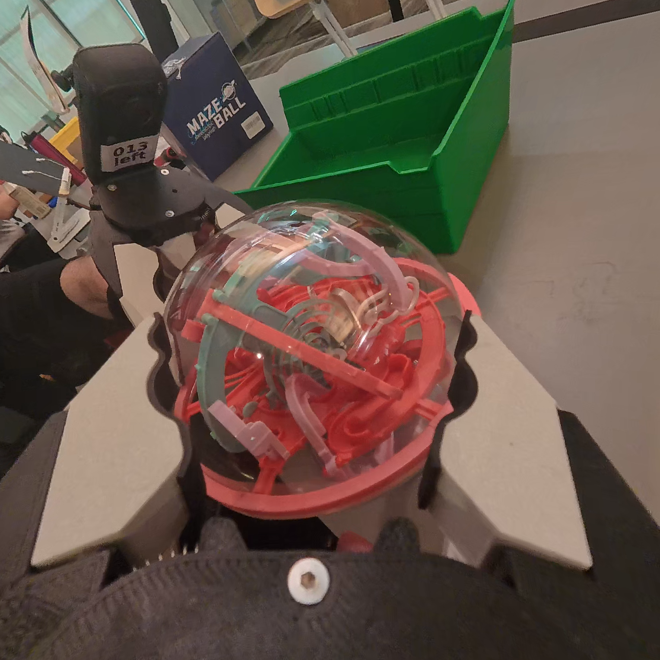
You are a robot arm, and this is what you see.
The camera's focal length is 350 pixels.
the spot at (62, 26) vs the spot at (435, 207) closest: the spot at (435, 207)
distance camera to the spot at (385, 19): 2.91m
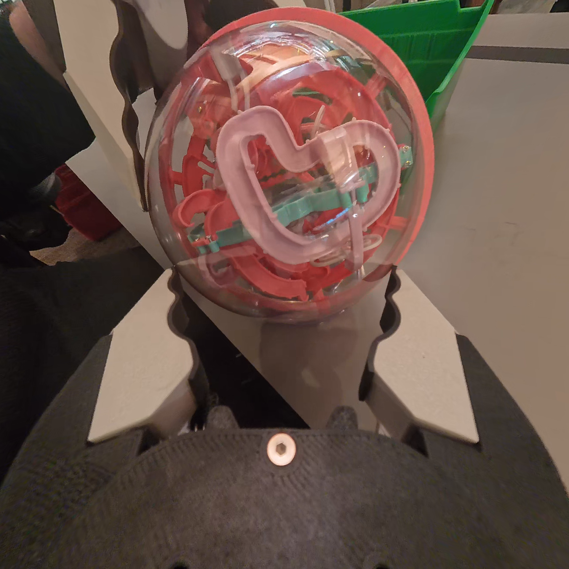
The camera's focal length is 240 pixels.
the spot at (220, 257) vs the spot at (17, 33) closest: the spot at (220, 257)
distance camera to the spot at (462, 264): 0.21m
